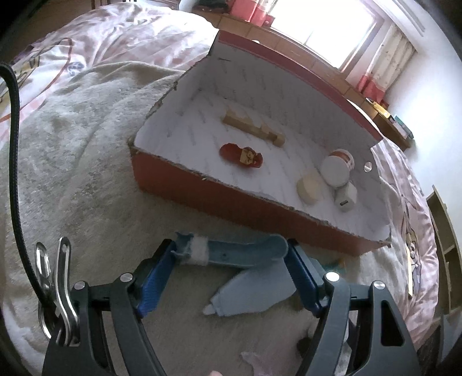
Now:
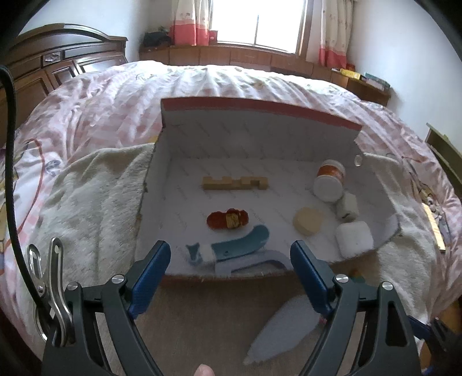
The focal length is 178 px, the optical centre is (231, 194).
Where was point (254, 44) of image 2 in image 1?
[303, 44]
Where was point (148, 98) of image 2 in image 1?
[193, 42]
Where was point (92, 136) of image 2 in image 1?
[127, 51]
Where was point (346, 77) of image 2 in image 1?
[377, 111]
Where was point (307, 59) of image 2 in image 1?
[347, 79]
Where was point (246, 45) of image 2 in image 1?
[295, 42]
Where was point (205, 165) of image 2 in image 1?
[230, 105]
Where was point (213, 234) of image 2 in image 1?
[221, 162]
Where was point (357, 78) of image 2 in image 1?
[386, 116]
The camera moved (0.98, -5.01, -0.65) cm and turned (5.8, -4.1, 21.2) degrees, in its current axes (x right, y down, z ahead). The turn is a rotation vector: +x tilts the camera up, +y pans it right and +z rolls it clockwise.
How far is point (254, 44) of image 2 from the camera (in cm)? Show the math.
Same point in image 1: (303, 44)
Lens distortion: too large to triangulate
Estimated depth ≈ 188.9 cm
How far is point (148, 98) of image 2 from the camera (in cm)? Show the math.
Same point in image 1: (193, 42)
Lens distortion: too large to triangulate
Estimated depth ≈ 34.9 cm
